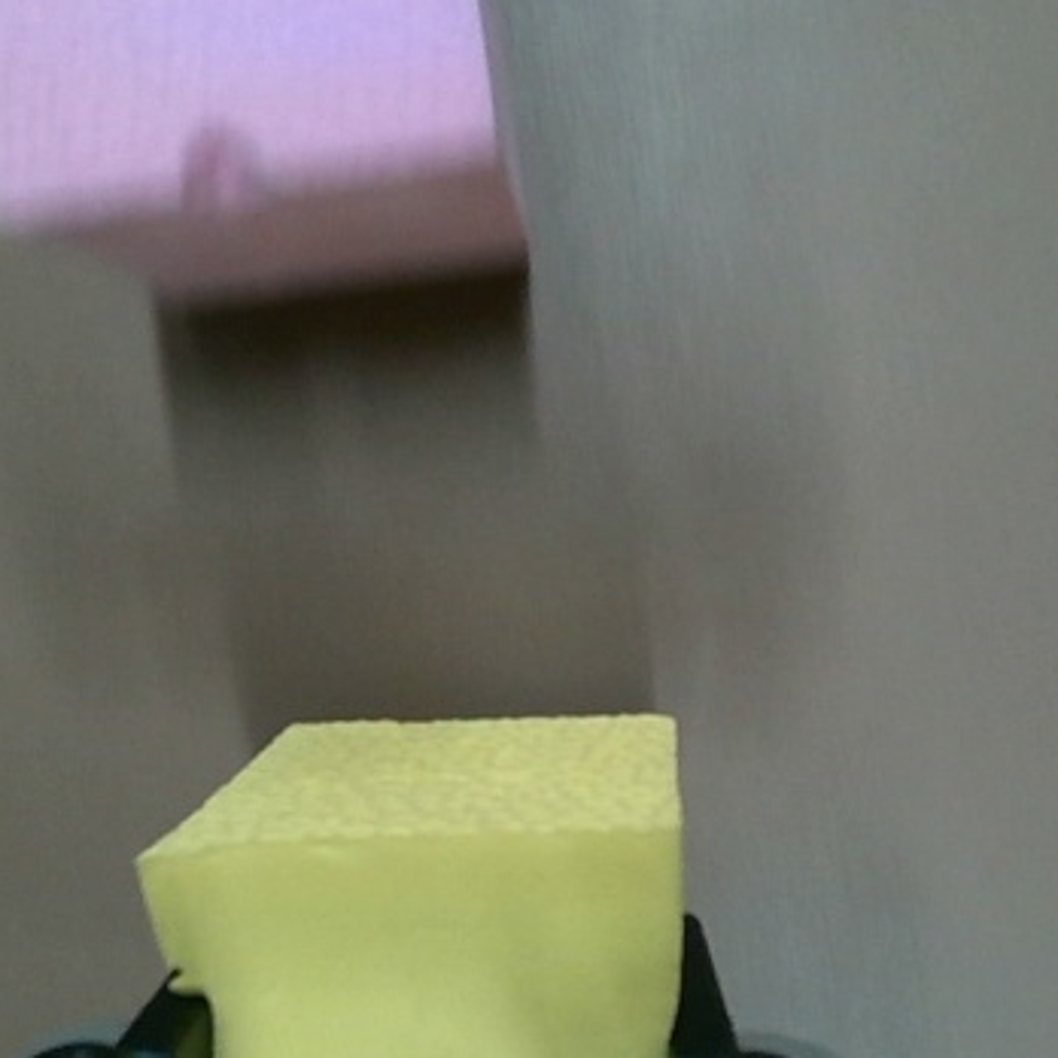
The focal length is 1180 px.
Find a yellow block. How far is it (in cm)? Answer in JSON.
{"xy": [421, 919], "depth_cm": 12.1}
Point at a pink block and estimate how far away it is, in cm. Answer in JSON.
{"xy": [226, 50], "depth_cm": 13.3}
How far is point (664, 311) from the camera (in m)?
0.192
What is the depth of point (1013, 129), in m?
0.185
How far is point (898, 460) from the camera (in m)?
0.191
